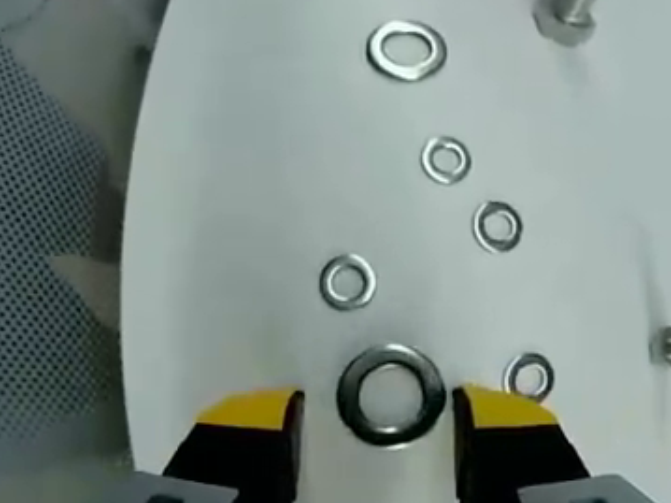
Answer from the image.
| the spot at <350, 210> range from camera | 5.6 inches. |
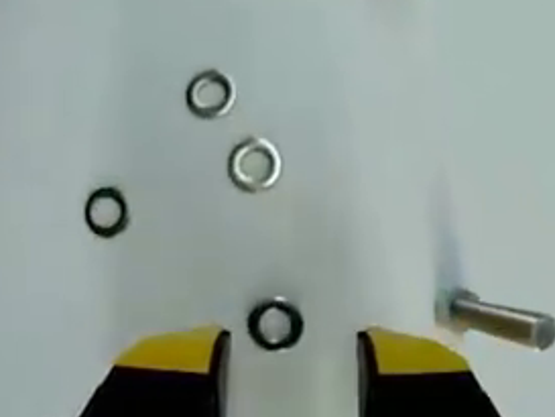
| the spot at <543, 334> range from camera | 3.4 inches. |
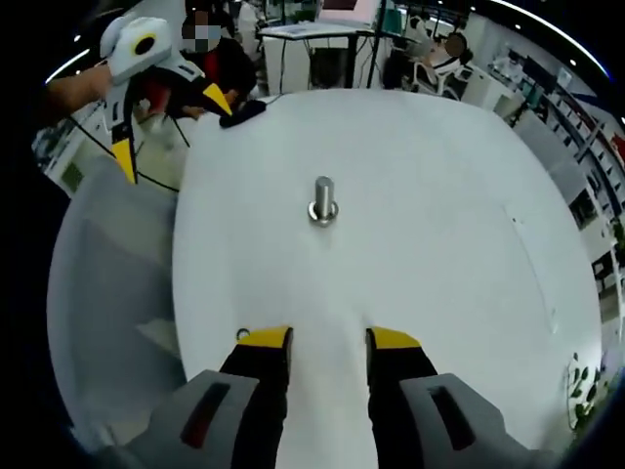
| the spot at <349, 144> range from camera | 13.0 inches. |
